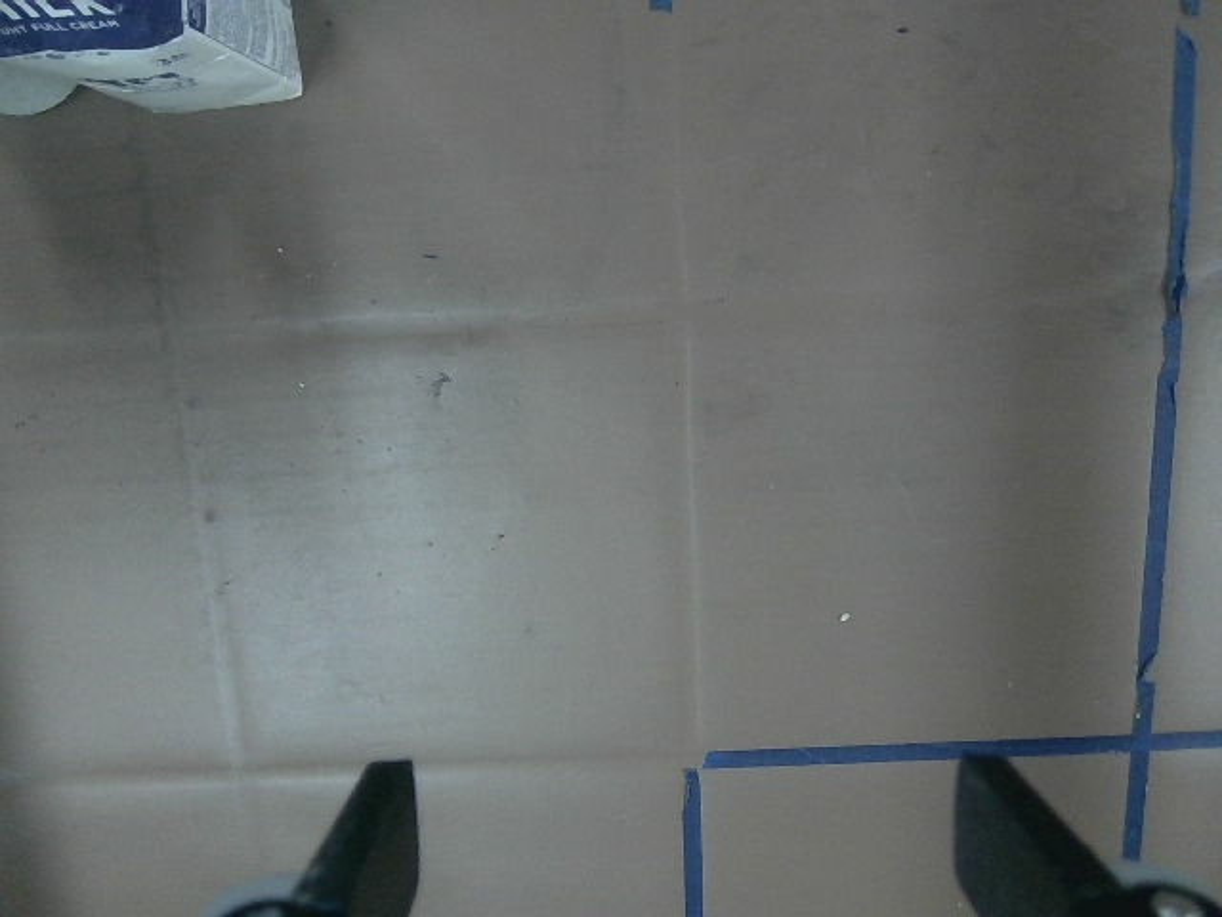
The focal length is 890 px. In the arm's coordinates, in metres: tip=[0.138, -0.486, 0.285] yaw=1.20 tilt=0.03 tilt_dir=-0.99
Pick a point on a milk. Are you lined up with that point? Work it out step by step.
Milk: pixel (153, 48)
Where the gripper would land: (654, 500)
Error right in the image ≈ -0.175 m
Error up in the image ≈ 0.186 m
Image right, in the arm's axes = (cos(yaw), sin(yaw)) = (cos(1.20), sin(1.20)) = (0.362, 0.932)
Image up, in the arm's axes = (-sin(yaw), cos(yaw)) = (-0.932, 0.362)
Move = error right × image right + error up × image up = -0.175 × (0.362, 0.932) + 0.186 × (-0.932, 0.362) = (-0.237, -0.096) m
Target = tip + move = (0.138, -0.486) + (-0.237, -0.096) = (-0.099, -0.582) m
Length of the move = √((-0.237)² + (-0.096)²) = 0.256 m
Lined up (within 0.02 m)? 0.256 ≥ 0.02, so no
